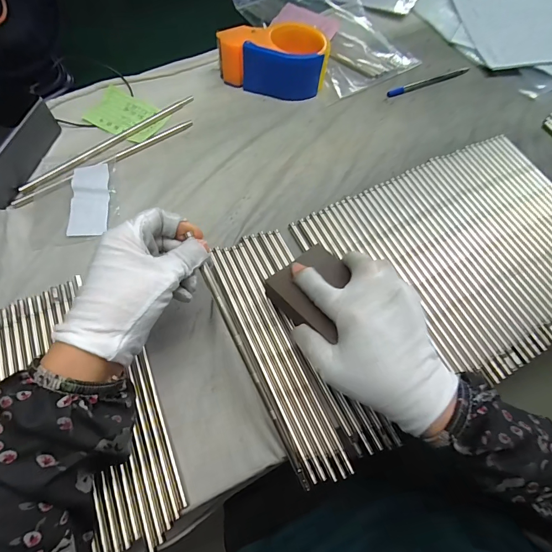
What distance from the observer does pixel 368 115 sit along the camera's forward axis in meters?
0.464

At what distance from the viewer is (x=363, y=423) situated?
0.295 m

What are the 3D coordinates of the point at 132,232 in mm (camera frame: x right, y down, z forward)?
(-99, -30, 233)

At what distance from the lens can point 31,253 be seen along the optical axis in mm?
356

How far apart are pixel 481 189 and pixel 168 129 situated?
1.299 feet

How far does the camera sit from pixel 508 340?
0.333 m

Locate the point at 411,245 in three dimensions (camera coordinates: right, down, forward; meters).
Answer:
(0.150, -0.034, 0.375)

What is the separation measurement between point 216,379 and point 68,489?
13.4cm

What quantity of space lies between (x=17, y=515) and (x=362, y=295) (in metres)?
0.246

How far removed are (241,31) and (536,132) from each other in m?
0.420

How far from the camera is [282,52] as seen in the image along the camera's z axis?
0.423 m

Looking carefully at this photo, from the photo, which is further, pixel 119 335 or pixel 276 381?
pixel 276 381

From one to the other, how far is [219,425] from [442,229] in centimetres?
31.4

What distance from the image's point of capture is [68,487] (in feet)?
0.651

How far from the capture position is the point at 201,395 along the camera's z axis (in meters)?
0.305

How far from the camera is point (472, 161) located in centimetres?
42.6

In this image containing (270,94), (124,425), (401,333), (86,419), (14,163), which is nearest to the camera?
(86,419)

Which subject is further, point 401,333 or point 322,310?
point 322,310

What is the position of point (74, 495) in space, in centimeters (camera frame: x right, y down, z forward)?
(-12.0, 13.1, 20.2)

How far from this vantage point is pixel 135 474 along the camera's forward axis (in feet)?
0.904

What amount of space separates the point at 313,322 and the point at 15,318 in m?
0.289

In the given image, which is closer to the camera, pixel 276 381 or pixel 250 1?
pixel 276 381

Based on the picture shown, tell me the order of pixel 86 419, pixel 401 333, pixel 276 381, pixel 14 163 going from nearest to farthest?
1. pixel 86 419
2. pixel 401 333
3. pixel 276 381
4. pixel 14 163
